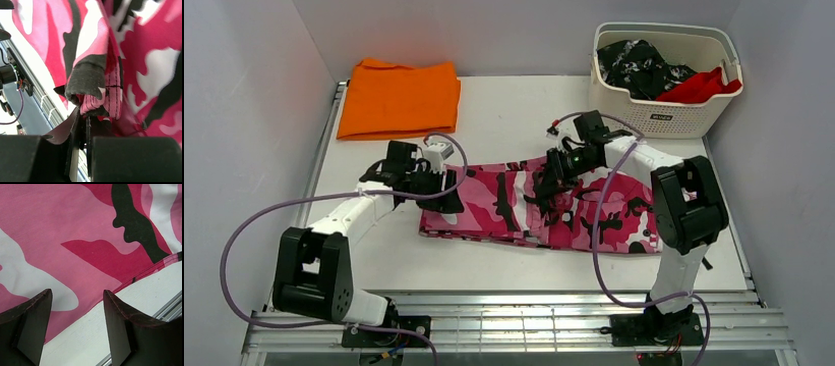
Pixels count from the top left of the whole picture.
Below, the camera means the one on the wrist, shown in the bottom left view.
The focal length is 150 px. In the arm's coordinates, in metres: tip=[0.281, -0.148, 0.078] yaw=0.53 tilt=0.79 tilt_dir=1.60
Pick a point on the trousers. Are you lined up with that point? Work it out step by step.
Trousers: at (58, 241)
Spot straight below the gripper: (62, 282)
Gap right in the image ~ -0.004 m
Gap up in the image ~ 0.052 m
Image right, in the arm's axes = (cos(yaw), sin(yaw)) = (cos(0.53), sin(0.53)) = (0.863, 0.506)
Image up, in the arm's axes = (-sin(yaw), cos(yaw)) = (-0.506, 0.863)
Move = gap right * image right + gap up * image up = -0.004 * (0.863, 0.506) + 0.052 * (-0.506, 0.863) = (-0.030, 0.043) m
Target = tip + move = (0.281, -0.148) + (-0.030, 0.043) = (0.251, -0.105) m
Length of the move = sqrt((-0.030)**2 + 0.043**2) = 0.052 m
Lined up (within 0.02 m)? 0.052 >= 0.02, so no
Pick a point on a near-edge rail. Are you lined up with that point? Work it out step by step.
Near-edge rail: at (178, 302)
Spot straight below the gripper: (62, 282)
Gap right in the image ~ 0.285 m
Gap up in the image ~ -0.083 m
Image right, in the arm's axes = (cos(yaw), sin(yaw)) = (cos(0.53), sin(0.53)) = (0.863, 0.506)
Image up, in the arm's axes = (-sin(yaw), cos(yaw)) = (-0.506, 0.863)
Move = gap right * image right + gap up * image up = 0.285 * (0.863, 0.506) + (-0.083) * (-0.506, 0.863) = (0.288, 0.073) m
Target = tip + move = (0.281, -0.148) + (0.288, 0.073) = (0.569, -0.075) m
Length of the move = sqrt(0.288**2 + 0.073**2) = 0.297 m
Lined up (within 0.02 m)? 0.297 >= 0.02, so no
